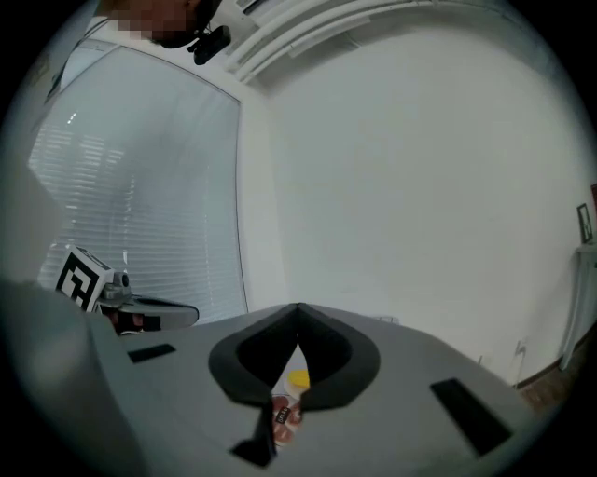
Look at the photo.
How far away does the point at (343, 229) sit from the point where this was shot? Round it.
53 cm
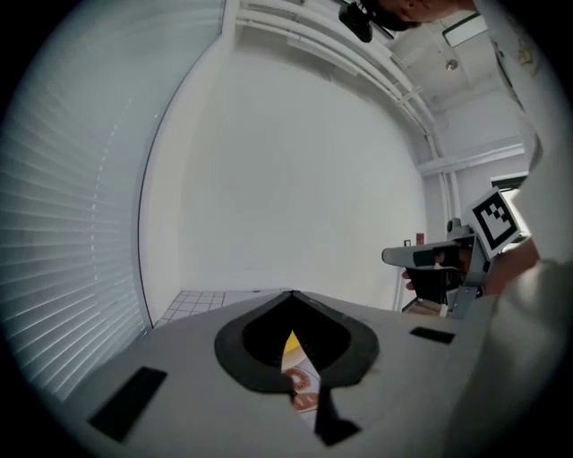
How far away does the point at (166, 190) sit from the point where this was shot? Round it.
42 cm
